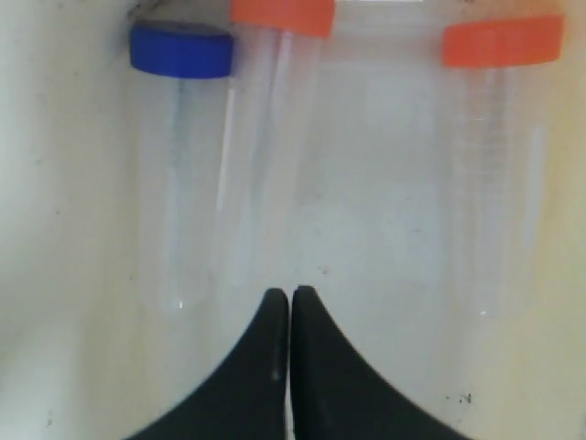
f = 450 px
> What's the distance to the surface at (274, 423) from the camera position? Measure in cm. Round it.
About 6cm.
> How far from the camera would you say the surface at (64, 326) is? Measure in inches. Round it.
About 6in.
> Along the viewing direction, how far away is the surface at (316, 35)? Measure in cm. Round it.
About 15cm.
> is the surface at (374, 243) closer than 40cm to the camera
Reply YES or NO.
YES.
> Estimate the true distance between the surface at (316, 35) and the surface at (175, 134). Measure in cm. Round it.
About 7cm.
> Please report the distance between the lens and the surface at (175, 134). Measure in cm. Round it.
About 18cm.
